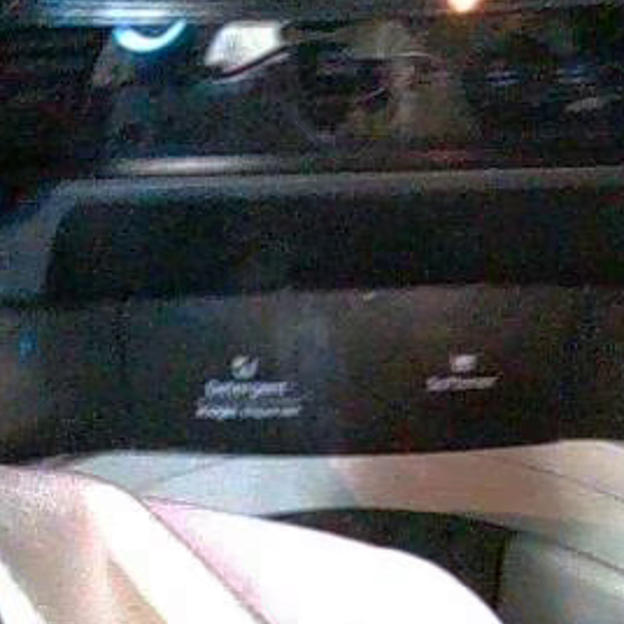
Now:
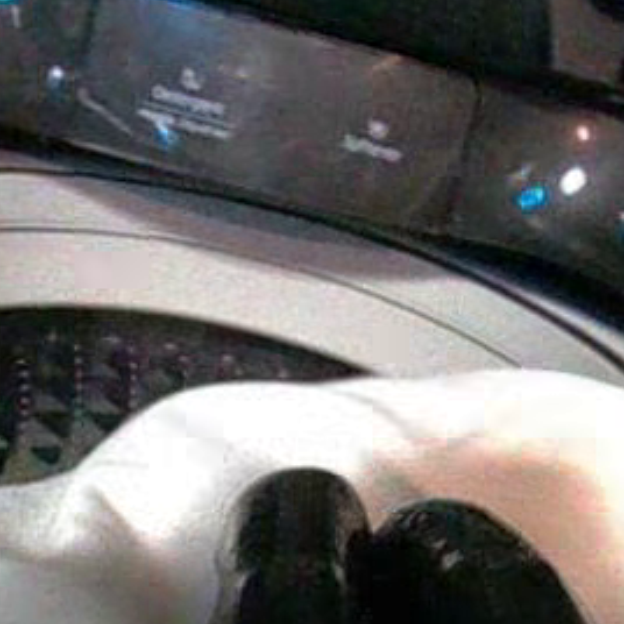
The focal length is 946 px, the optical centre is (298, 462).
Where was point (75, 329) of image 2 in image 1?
hidden
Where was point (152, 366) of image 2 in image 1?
out of view
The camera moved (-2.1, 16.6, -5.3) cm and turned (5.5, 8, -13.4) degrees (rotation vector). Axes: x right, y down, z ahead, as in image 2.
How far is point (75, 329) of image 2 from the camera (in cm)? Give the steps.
Match in image 1: hidden, so can't triangulate
Estimated depth ≈ 50.4 cm
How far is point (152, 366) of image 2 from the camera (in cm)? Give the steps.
Match in image 1: out of view, so can't triangulate
Estimated depth ≈ 49.7 cm
